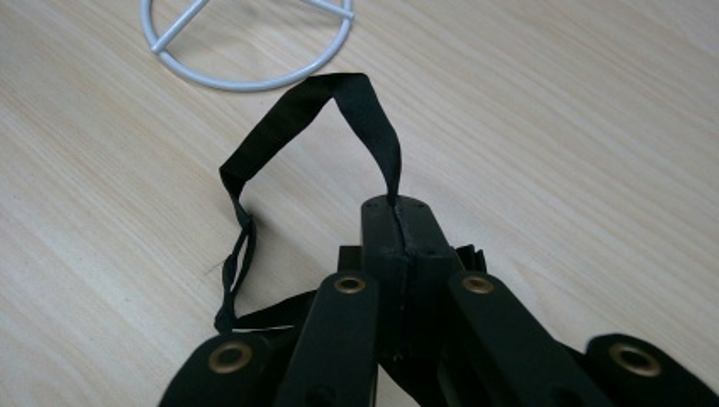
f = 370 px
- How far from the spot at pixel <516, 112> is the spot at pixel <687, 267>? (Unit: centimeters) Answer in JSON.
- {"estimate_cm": 13.1}
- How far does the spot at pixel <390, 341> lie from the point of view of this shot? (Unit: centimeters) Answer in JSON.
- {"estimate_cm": 8.4}
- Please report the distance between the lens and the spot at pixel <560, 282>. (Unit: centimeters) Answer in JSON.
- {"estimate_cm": 20.1}
